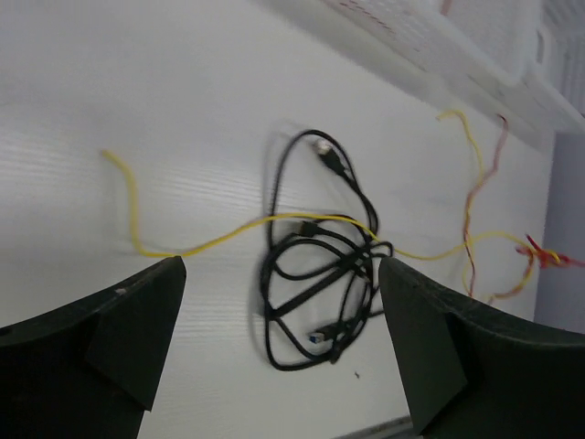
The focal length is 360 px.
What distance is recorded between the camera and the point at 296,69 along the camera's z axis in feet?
1.166

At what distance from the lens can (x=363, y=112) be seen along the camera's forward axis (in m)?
0.416

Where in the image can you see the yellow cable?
(228, 236)

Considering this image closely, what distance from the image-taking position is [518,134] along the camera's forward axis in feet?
2.212

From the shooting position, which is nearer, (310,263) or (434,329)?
(434,329)

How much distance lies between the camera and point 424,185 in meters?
0.496

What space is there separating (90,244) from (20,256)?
0.041m

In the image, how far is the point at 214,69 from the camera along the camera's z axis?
0.304m

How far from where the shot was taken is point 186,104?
0.291 m

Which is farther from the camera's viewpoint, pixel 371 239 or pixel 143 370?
pixel 371 239

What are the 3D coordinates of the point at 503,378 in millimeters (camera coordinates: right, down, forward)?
(36, 27, 62)

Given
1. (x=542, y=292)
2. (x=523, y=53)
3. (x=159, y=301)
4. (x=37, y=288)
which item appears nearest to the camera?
(x=159, y=301)

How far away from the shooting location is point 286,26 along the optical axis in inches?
13.59

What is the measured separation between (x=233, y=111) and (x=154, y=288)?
0.766ft

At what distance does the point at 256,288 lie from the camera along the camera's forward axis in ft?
1.113

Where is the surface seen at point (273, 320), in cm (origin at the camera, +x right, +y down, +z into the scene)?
(-2.1, 9.2, 34.5)

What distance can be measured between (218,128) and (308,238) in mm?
140
